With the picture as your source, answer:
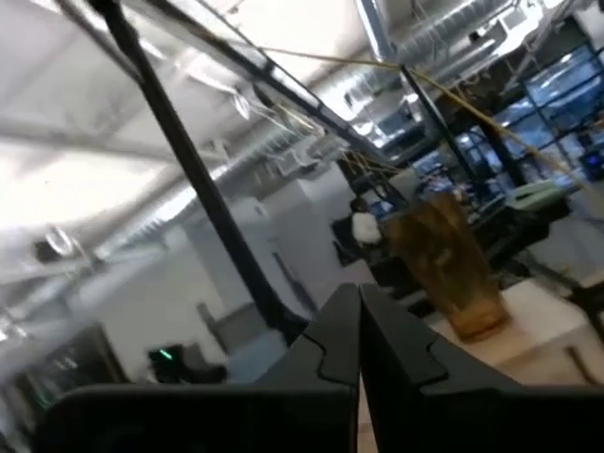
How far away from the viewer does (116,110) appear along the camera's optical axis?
11.387 feet

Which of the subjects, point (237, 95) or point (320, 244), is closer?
point (237, 95)

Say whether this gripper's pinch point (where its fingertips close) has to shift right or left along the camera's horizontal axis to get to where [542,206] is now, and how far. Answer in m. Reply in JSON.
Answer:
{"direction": "right", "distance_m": 0.618}

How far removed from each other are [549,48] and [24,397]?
25.328ft

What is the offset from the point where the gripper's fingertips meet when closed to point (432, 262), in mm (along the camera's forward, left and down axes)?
(325, -125, 20)

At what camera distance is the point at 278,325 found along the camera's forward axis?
2.568 ft

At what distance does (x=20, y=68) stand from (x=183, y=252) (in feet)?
9.98

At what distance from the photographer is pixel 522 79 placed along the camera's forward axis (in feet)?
17.31

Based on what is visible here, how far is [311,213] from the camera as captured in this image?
558.9 cm

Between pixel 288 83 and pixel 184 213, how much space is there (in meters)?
3.13

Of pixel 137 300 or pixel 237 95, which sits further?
pixel 137 300

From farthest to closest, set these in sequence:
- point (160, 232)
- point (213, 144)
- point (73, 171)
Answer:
point (160, 232)
point (213, 144)
point (73, 171)

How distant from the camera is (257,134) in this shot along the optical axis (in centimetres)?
512.3

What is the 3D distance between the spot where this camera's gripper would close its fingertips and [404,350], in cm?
4.0

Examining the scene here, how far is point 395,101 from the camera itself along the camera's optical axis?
18.118 ft

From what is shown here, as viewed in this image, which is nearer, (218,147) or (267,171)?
(218,147)

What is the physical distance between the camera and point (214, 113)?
174.37 inches

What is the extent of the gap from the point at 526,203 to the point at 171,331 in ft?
16.01

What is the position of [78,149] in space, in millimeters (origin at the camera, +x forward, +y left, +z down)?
(3317, 1770, -614)

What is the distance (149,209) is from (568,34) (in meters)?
5.75

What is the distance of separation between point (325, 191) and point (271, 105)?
1519mm

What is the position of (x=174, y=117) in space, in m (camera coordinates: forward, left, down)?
(0.866, 0.266, -0.227)

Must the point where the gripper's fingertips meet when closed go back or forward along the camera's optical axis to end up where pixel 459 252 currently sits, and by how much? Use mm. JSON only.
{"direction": "forward", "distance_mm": 319}

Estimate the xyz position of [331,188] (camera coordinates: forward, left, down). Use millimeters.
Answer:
(5683, -417, -534)

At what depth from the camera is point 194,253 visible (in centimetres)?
544.3

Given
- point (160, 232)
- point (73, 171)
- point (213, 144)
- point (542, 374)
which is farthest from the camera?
point (160, 232)

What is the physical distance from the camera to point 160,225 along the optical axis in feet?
17.93
